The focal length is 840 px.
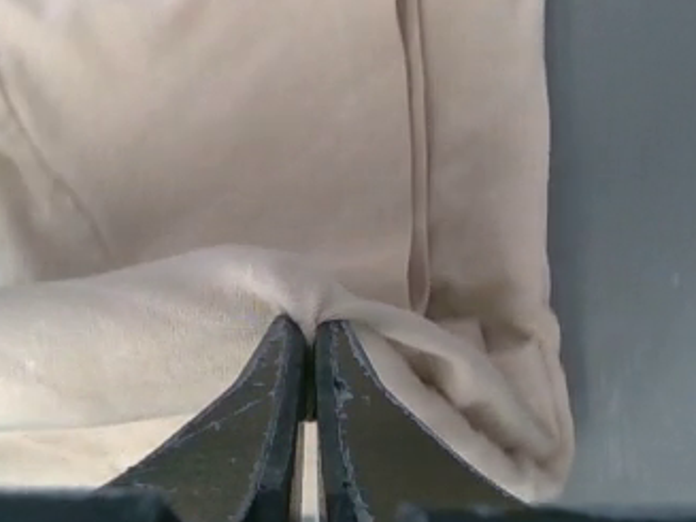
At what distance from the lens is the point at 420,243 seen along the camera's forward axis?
10.88 inches

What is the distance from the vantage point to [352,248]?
28.5 cm

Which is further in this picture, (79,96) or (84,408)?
(79,96)

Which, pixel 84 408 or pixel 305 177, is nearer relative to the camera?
pixel 84 408

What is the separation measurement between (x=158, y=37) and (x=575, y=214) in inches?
6.21

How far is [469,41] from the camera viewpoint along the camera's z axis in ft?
0.832

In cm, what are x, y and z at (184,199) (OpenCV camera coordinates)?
(-6.2, -2.3, 31.2)

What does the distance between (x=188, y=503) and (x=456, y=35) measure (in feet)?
0.684

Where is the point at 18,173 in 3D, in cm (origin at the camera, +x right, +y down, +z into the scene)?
(-13.3, -3.5, 33.3)

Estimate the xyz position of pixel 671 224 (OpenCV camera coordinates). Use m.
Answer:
(0.098, -0.011, 0.254)

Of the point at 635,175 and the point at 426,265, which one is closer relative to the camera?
the point at 635,175

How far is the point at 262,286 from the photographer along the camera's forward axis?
14.9 cm

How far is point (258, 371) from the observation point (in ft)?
0.372

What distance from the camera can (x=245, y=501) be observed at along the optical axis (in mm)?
73

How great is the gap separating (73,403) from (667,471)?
7.39 inches

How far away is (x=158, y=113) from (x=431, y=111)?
10.5 centimetres

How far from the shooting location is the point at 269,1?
0.272 meters

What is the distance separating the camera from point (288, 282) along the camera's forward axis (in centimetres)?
14.8

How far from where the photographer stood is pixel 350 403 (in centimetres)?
10.2

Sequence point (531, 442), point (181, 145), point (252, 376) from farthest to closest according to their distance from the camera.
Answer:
point (181, 145)
point (531, 442)
point (252, 376)

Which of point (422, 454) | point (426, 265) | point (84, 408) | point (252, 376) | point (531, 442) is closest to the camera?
point (422, 454)

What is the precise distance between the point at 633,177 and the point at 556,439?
0.276 feet

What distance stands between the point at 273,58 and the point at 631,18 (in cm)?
11.7
